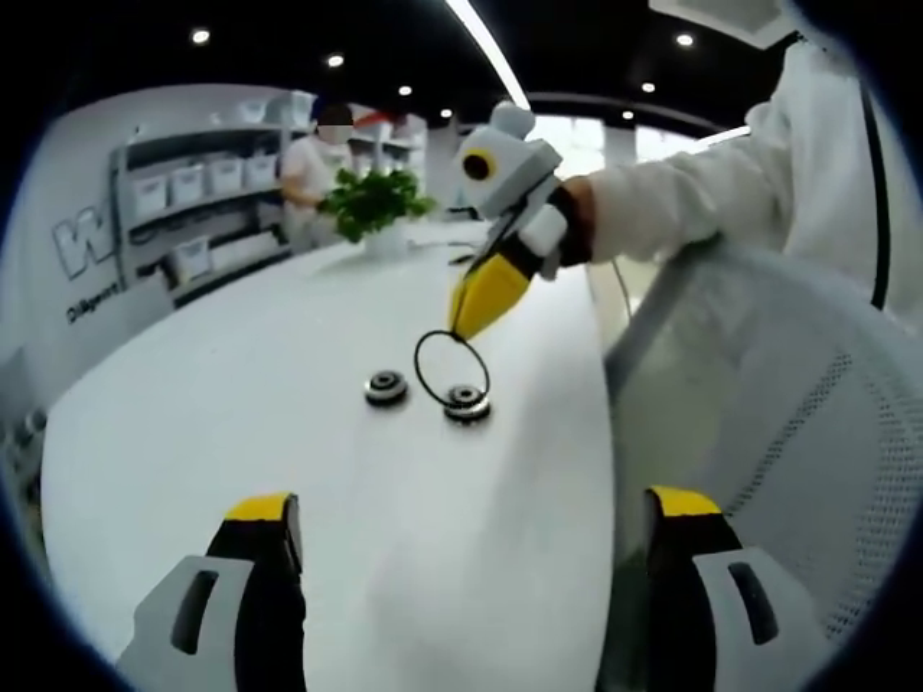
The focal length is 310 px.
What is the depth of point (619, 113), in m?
3.528
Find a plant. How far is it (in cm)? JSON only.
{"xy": [364, 205], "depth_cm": 78.6}
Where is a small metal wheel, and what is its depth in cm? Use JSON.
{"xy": [385, 389], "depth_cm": 27.3}
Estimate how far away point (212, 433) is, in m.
0.231
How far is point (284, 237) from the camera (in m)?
2.314
